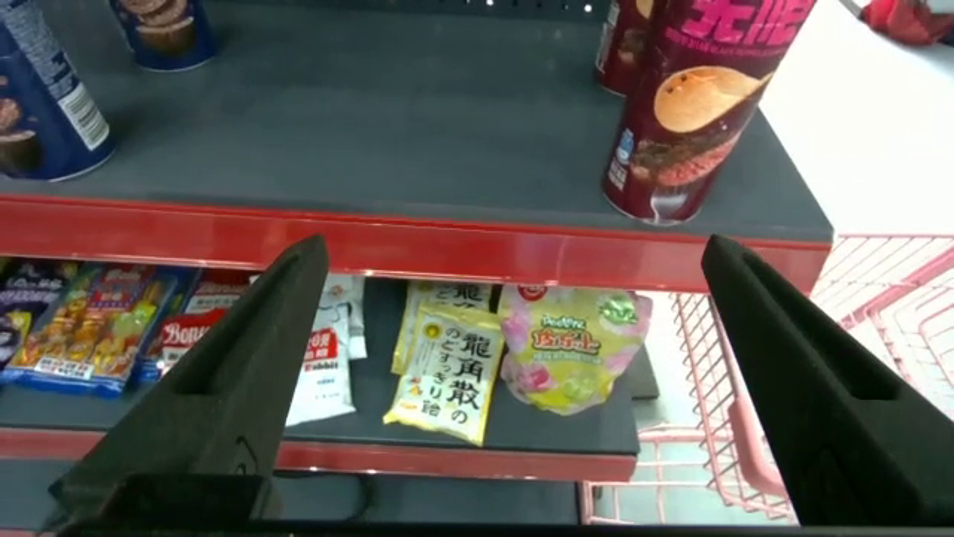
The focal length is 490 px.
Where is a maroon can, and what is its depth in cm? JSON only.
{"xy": [693, 103], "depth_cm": 24.1}
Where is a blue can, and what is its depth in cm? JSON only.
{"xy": [36, 90], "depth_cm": 26.6}
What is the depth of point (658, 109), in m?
0.251
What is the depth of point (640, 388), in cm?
123.7
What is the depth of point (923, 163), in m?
2.032
